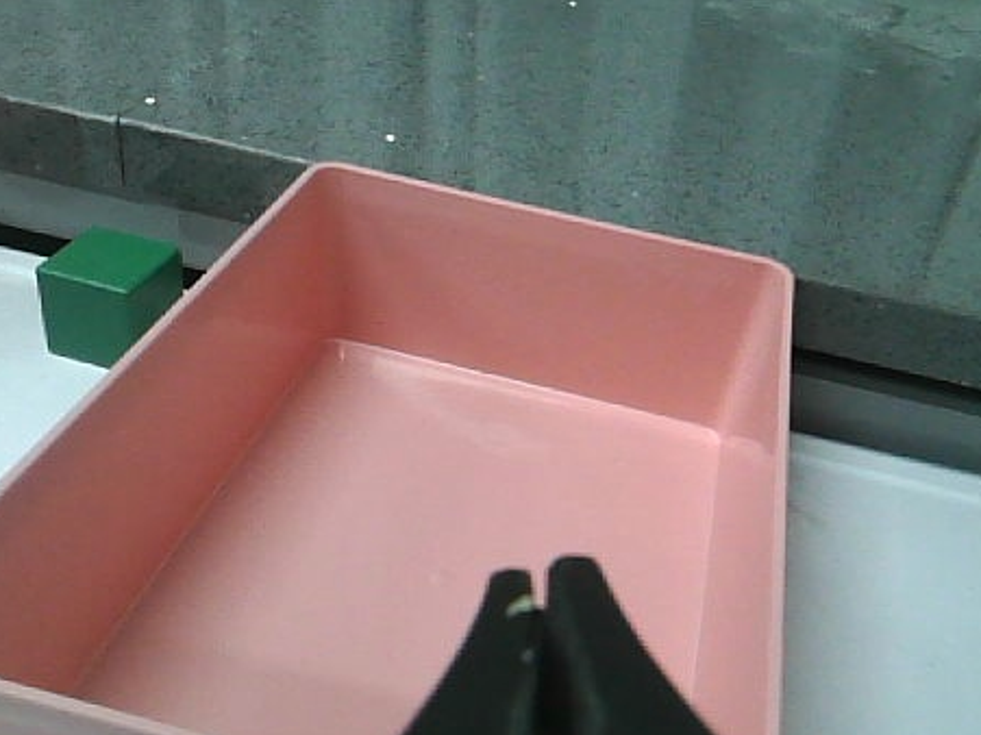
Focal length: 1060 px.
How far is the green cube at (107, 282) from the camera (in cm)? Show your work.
Actual span ≈ 7.1 cm
Edges: (48, 342), (151, 239)
Span in pixels = √((151 - 48)² + (342 - 239)²) = 146 px
Distance = focal length × actual span / span in pixels = 1060 × 7.1 / 146 = 51.5 cm
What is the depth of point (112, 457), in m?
0.377
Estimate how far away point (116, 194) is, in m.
0.578
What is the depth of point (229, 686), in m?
0.386
